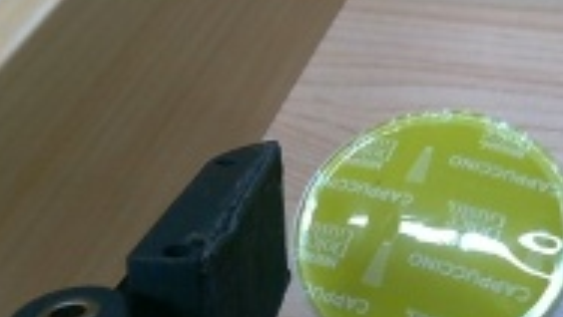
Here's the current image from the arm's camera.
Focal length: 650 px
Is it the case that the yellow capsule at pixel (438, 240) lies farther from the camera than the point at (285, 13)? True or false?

False

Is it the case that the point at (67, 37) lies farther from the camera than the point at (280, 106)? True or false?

False

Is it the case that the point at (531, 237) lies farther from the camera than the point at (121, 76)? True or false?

False

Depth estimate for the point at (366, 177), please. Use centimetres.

~12.6 cm

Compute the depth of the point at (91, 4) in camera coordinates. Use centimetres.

~12.6 cm

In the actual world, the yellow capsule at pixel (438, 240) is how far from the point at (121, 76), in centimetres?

~7.0 cm

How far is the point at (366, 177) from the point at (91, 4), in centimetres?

~5.9 cm

